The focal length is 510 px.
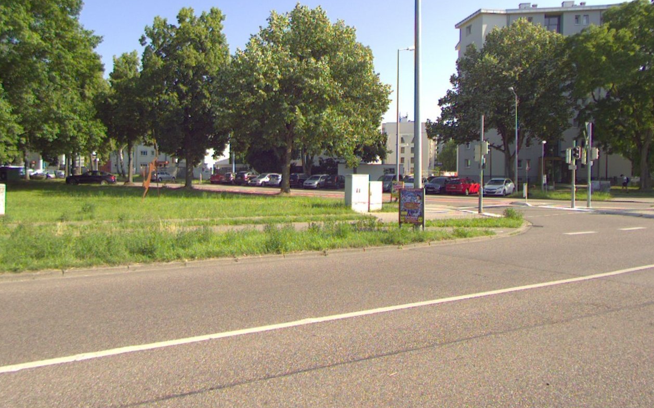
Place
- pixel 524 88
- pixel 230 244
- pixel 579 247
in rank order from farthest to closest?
1. pixel 524 88
2. pixel 579 247
3. pixel 230 244

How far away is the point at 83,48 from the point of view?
36918mm

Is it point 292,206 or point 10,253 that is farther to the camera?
point 292,206

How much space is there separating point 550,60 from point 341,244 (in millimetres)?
48270

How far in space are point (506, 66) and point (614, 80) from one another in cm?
1106

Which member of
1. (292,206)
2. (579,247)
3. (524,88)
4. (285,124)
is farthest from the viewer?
(524,88)

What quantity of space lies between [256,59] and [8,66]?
20325mm

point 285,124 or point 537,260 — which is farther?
point 285,124

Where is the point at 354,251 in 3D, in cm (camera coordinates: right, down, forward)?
(51, 90, 1041)

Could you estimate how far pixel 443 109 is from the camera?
59.2 metres

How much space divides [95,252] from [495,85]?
52.2 m

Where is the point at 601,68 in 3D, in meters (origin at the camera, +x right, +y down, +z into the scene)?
(23.62, -11.43, 47.01)

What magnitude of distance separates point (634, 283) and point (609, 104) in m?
50.5

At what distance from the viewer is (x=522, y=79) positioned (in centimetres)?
5323

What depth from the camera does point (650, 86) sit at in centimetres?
4942

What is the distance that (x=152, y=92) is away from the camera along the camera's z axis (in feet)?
116

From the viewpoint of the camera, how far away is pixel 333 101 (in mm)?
30070

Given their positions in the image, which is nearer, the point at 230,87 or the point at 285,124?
the point at 230,87

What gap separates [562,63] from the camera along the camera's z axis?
58.0m

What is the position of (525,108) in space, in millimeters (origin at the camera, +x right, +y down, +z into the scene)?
(19725, -9357, 53869)

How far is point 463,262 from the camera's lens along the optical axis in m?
9.32

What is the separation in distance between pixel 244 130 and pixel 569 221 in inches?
875

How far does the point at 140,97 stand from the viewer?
42582 mm
